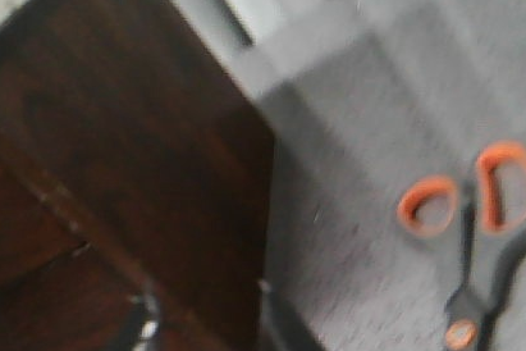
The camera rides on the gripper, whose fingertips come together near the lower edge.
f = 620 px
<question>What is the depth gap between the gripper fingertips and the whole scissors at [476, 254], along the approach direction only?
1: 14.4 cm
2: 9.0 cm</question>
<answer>1</answer>
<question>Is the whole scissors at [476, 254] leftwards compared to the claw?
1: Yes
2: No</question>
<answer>2</answer>
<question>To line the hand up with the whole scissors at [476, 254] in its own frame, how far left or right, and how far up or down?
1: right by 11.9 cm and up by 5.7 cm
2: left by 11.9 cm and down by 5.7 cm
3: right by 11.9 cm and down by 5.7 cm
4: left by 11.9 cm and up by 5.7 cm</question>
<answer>3</answer>
